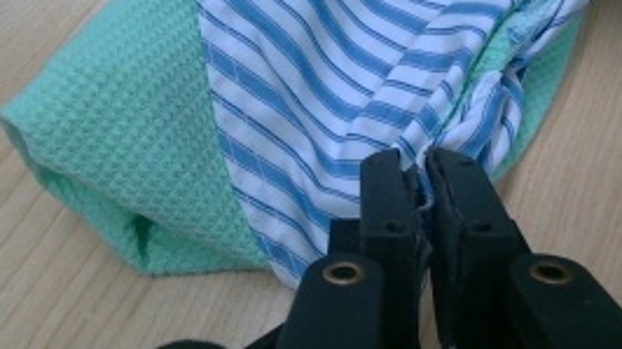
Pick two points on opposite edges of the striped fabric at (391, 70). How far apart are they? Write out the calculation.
True size ~ 9.3 cm
Endpoints: (219, 126), (575, 12)
Apparent size = sqrt((575 - 219)**2 + (126 - 12)**2) = 374 px
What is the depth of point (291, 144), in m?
0.115
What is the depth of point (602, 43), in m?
0.151
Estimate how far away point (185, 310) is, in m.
0.125
